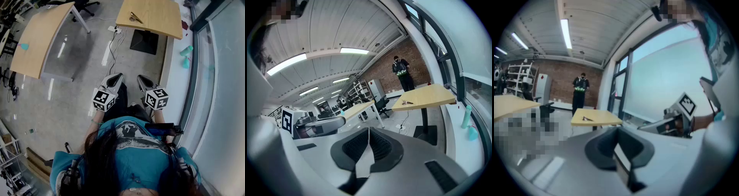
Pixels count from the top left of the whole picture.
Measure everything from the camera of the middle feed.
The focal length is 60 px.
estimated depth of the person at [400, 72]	162cm
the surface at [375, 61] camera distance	325cm
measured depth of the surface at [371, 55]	277cm
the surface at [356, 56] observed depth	268cm
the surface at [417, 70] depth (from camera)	211cm
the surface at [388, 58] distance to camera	278cm
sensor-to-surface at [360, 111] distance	114cm
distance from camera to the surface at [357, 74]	449cm
